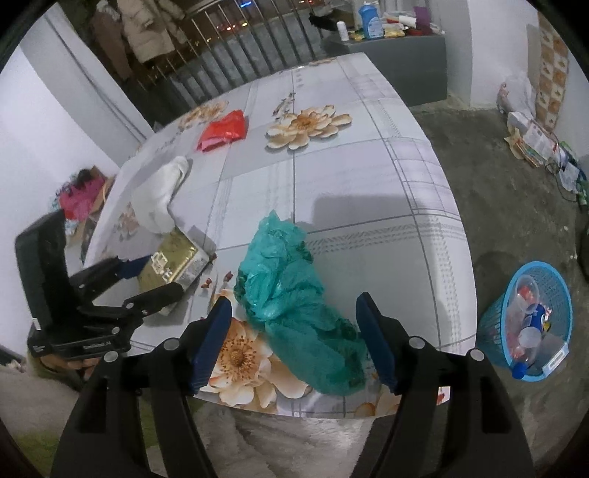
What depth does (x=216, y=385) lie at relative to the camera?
14.3 centimetres

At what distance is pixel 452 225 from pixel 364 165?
98 mm

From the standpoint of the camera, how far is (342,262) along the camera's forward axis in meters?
0.16

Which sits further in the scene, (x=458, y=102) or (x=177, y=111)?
(x=177, y=111)

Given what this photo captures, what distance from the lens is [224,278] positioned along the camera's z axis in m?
0.19

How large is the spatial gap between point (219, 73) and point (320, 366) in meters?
2.65

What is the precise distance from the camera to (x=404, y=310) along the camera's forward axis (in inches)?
5.05

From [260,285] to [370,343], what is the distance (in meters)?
0.06

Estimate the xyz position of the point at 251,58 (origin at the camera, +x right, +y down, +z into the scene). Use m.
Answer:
(-0.406, -1.879, 1.710)

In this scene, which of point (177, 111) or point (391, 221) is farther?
point (177, 111)

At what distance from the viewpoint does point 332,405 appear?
113 mm

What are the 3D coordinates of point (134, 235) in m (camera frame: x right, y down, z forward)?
(-0.249, -0.012, 0.296)

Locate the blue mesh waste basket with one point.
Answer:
(560, 294)

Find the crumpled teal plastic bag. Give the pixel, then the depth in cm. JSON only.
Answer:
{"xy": [295, 313], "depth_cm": 11.5}

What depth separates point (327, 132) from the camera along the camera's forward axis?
0.780 ft

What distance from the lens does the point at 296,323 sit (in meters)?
0.11

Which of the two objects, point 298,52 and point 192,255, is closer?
point 192,255

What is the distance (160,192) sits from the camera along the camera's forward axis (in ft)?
0.91

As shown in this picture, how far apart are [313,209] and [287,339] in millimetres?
117

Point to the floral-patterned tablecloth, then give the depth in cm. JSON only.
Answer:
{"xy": [350, 177], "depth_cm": 19.6}
